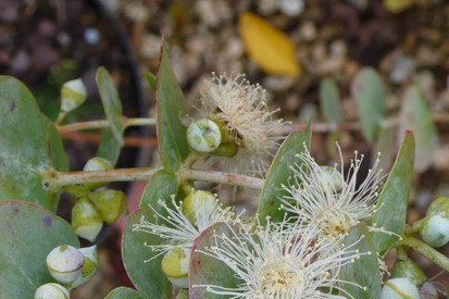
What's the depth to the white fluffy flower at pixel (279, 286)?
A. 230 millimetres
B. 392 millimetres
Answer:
A
